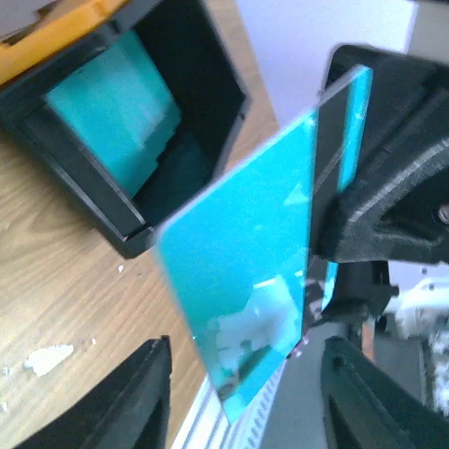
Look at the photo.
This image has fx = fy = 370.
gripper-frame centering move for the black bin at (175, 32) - Left 0.055 m and up 0.088 m.
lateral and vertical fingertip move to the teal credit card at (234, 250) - Left 0.002 m and up 0.041 m.
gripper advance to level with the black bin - 0.265 m.
